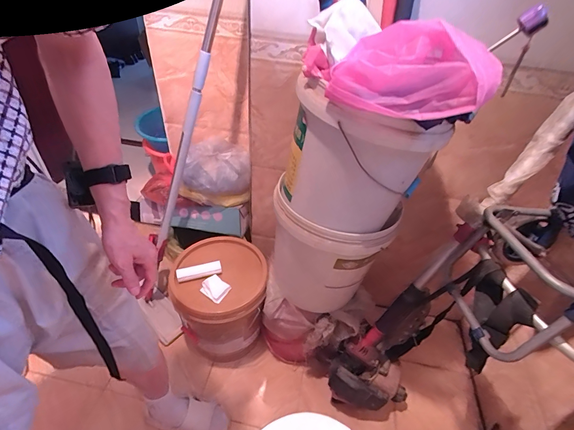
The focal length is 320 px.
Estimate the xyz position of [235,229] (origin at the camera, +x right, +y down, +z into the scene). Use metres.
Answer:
(-0.194, 0.054, 1.183)

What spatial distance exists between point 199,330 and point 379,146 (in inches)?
32.70

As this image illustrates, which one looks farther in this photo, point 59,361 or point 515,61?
point 59,361

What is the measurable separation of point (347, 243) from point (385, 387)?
532mm

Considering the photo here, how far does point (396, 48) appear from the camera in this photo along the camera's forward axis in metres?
0.464

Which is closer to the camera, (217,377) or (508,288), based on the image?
(508,288)

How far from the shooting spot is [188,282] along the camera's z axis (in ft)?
3.118

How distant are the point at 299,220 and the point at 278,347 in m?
0.590

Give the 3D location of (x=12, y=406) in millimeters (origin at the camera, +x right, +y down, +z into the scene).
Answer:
(-394, 275, 454)

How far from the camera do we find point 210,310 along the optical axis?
90.6 cm

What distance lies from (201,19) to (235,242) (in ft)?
2.283

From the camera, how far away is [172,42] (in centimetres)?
101.6

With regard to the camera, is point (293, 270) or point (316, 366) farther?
point (316, 366)

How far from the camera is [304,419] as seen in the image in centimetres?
61.5

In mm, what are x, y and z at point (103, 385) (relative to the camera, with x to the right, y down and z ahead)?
(-605, 563, 1045)

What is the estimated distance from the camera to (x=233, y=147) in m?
1.189

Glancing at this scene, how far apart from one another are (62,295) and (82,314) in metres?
0.043

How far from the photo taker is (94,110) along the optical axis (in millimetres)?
414

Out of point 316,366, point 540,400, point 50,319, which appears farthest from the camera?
point 316,366

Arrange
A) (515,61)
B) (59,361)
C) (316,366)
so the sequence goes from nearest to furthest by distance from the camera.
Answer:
(515,61), (59,361), (316,366)

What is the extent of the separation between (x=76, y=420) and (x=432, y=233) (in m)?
1.230

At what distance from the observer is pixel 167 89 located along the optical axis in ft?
3.712

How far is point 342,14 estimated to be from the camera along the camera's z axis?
1.847 ft
